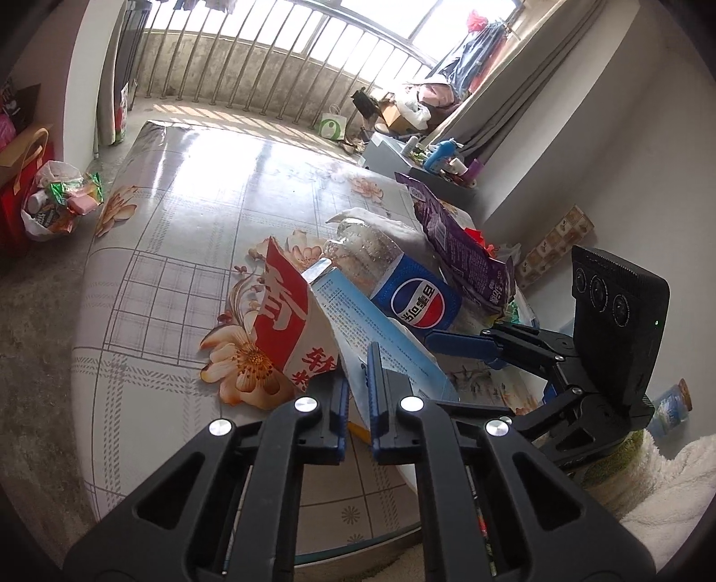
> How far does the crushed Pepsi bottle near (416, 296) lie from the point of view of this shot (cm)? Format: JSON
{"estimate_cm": 23.8}
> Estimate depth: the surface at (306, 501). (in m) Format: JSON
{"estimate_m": 0.140}
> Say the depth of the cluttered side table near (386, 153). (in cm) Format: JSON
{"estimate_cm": 117.8}
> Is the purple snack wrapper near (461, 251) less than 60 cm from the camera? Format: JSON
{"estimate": true}
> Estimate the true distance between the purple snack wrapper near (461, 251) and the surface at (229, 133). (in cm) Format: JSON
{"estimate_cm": 43.5}
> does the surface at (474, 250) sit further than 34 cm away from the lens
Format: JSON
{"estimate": false}
